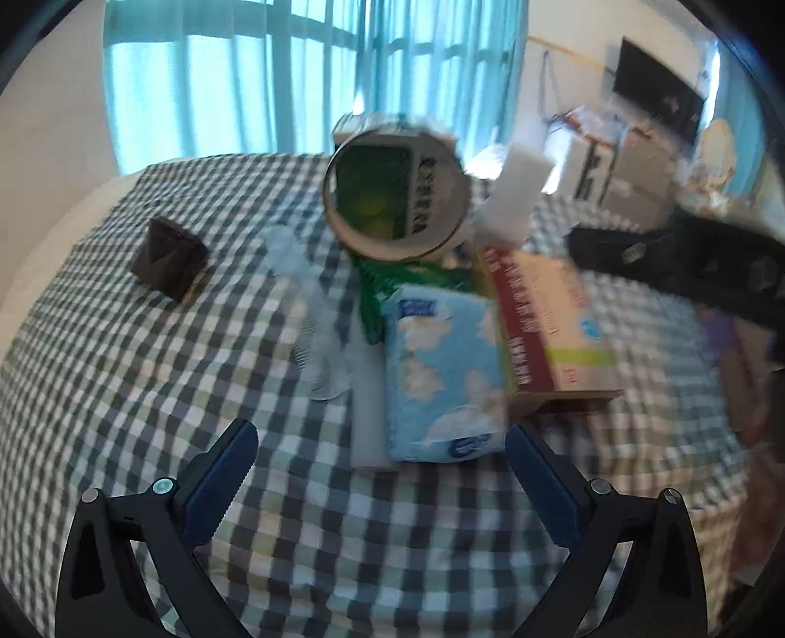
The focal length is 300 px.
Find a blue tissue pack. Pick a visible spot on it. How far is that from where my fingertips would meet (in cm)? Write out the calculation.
Where the fingertips would meet: pixel (380, 414), depth: about 13.1 cm
Blue tissue pack: pixel (442, 373), depth: about 11.5 cm
Ahead = object depth - fingertip depth = 11.5 - 13.1 = -1.6 cm
Right of the fingertips: about 2.4 cm
Down from the fingertips: about -2.0 cm
Distance = sqrt(ahead^2 + right^2 + down^2) = sqrt((-1.6)^2 + 2.4^2 + (-2.0)^2) = 3.5 cm
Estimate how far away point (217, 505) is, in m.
0.069
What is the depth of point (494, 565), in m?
0.094
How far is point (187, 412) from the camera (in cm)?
13.2
